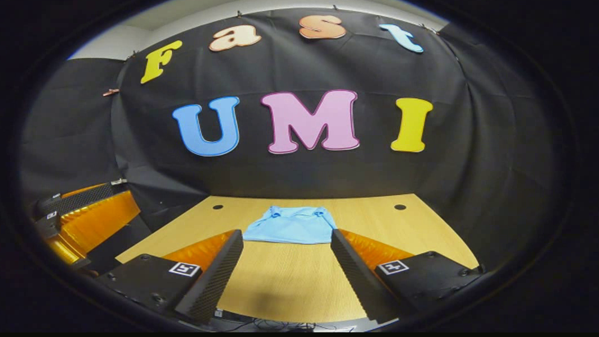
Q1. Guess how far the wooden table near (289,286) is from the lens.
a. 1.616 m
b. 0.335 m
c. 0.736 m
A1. b.

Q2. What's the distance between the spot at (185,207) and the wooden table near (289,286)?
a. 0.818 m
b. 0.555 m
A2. a.

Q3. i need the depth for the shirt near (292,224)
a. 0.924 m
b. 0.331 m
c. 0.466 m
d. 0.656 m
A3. d.

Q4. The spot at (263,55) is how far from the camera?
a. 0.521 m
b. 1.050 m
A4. a.

